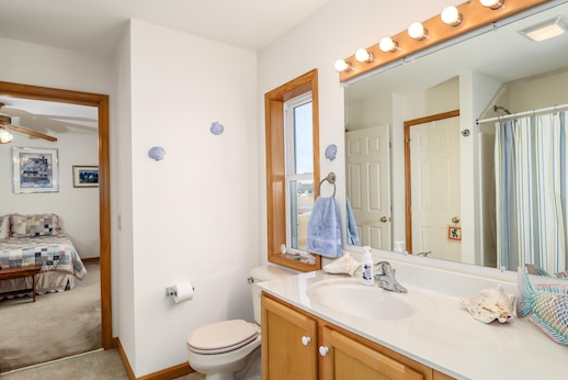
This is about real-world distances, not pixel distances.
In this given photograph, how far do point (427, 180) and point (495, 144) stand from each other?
0.32 meters

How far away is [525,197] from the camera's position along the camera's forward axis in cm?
118

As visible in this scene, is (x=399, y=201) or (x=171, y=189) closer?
(x=399, y=201)

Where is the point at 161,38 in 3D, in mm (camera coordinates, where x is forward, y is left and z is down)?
(2286, 831, -1027)

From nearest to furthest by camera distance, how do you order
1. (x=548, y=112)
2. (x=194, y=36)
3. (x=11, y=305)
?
(x=548, y=112), (x=194, y=36), (x=11, y=305)

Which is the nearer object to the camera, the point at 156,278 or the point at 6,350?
the point at 156,278

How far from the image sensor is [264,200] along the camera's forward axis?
2.65 m

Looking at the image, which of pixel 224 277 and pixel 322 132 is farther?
pixel 224 277

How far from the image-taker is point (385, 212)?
171 centimetres

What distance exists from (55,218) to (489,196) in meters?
6.42

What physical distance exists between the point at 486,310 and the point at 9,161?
22.4ft

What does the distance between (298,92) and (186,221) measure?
1230mm

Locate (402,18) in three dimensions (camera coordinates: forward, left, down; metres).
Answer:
(1.57, -0.57, -0.82)

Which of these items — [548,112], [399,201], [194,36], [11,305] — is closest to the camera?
[548,112]

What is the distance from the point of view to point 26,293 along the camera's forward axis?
4286 mm

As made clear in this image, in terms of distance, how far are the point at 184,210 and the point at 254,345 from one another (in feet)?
3.39

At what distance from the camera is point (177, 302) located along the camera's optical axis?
224cm

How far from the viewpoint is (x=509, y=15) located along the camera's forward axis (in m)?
1.19

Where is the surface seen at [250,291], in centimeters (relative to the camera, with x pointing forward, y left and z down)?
(266, 27, 82)

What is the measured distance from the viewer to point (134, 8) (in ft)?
6.74

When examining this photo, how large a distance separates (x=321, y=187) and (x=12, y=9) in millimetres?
2167

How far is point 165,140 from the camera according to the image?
90.3 inches

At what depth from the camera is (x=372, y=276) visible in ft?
5.10
